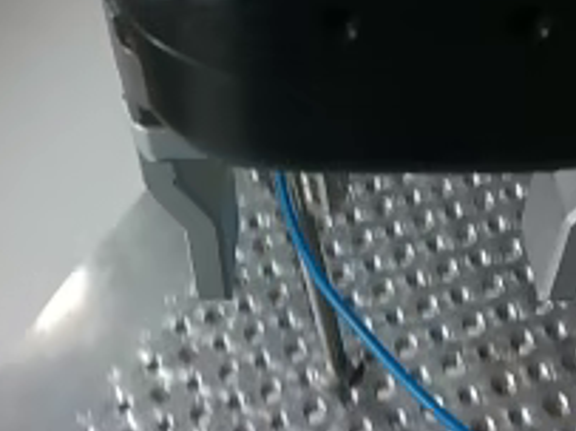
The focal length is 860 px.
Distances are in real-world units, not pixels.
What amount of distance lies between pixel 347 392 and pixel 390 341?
2.7 centimetres

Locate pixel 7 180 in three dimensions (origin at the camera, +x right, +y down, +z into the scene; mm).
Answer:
(-469, -59, 1464)

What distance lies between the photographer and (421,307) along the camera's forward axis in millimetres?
351

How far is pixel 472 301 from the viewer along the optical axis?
34.5cm

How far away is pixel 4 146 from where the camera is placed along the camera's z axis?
1.519m

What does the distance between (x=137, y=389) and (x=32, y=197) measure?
3.745ft

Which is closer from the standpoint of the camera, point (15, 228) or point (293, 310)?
point (293, 310)

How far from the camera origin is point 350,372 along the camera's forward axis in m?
0.332

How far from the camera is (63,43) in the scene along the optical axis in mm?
1685

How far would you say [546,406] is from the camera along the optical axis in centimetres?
31.6

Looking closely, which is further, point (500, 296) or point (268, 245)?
point (268, 245)

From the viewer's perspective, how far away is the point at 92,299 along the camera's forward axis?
0.381m

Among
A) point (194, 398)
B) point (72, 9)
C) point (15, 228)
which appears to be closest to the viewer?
point (194, 398)

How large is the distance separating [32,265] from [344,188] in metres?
1.031

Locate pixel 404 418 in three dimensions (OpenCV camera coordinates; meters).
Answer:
(0.044, 0.076, 0.321)

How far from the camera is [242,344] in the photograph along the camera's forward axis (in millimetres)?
353

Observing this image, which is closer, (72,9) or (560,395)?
(560,395)

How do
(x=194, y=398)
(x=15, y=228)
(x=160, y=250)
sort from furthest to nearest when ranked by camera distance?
(x=15, y=228) > (x=160, y=250) > (x=194, y=398)

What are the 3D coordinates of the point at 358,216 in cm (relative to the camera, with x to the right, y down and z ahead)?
(3.2, 0.1, 38.5)

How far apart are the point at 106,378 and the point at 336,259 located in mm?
107

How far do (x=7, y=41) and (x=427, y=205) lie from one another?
1513 mm

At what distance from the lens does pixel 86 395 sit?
0.350m
